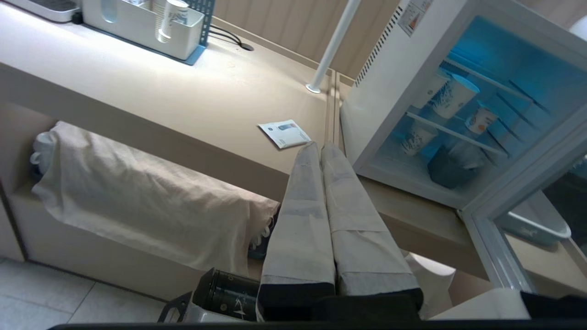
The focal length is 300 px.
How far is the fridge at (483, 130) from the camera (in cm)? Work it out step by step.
Actual span: about 54.0 cm
Opposite edges: (365, 63), (561, 174)
Apparent span = sqrt((561 - 365)^2 + (174 - 63)^2) = 225 px
Distance = focal length * actual span / apparent span = 300 * 54.0 / 225 = 72.0 cm
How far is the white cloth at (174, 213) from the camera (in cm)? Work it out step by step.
Actual span: about 68.4 cm
Opposite edges: (39, 163), (249, 241)
Apparent span = sqrt((249 - 39)^2 + (241 - 163)^2) = 224 px
Distance = focal length * actual span / apparent span = 300 * 68.4 / 224 = 91.6 cm
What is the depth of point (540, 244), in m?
0.904
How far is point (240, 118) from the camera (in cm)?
76.8
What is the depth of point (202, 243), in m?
0.984
